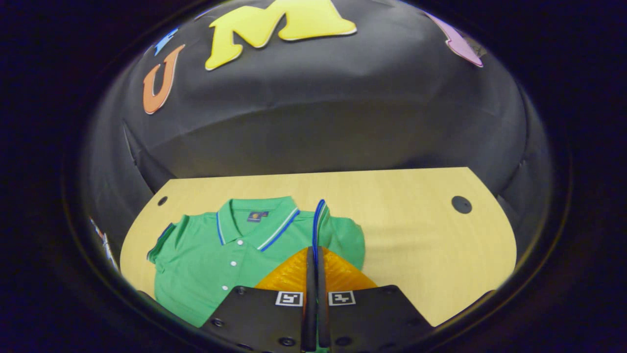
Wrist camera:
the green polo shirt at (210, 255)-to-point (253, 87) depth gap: 53 millimetres
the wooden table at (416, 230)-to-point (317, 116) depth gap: 81 millimetres
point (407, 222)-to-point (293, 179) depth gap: 152 millimetres
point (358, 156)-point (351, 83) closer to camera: point (351, 83)
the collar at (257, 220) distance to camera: 265 millimetres
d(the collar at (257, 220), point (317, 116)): 252 millimetres
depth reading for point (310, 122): 294 millimetres
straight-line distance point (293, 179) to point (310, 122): 156 millimetres
